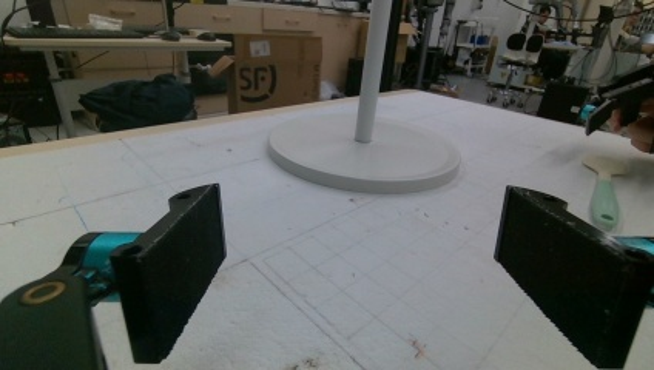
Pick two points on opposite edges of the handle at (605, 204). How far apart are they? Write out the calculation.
Actual size ~ 2.3 cm
Endpoints: (591, 204), (617, 204)
Apparent size = 617 - 591 = 26 px
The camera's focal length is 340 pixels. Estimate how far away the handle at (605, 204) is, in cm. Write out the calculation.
Distance from the camera = focal length * actual size / apparent size = 340 * 2.3 / 26 = 30.1 cm
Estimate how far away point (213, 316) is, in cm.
16.4
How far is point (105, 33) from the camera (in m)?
1.384
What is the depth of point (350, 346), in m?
0.155
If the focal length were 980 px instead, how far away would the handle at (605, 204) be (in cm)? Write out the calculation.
Distance from the camera = focal length * actual size / apparent size = 980 * 2.3 / 26 = 86.7 cm
